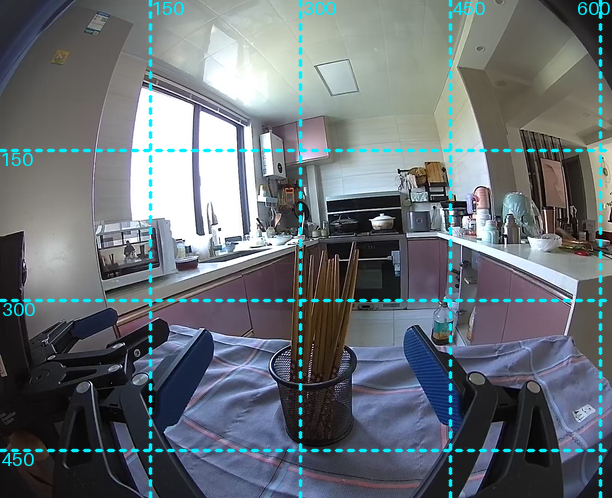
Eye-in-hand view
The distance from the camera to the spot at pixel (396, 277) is 7.5 feet.
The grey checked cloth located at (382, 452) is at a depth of 0.6 feet.
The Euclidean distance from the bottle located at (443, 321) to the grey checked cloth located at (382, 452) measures 5.4 feet.
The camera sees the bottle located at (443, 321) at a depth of 4.9 feet.
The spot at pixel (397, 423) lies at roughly 0.7 feet from the camera.
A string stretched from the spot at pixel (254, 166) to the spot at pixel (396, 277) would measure 6.3 feet.
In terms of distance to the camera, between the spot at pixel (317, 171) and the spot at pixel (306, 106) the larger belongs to the spot at pixel (317, 171).
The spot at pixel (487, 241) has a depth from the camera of 3.7 feet.
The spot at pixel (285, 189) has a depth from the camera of 9.3 feet.
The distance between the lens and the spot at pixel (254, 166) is 7.8 feet.
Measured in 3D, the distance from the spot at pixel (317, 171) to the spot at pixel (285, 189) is 1.6 feet.
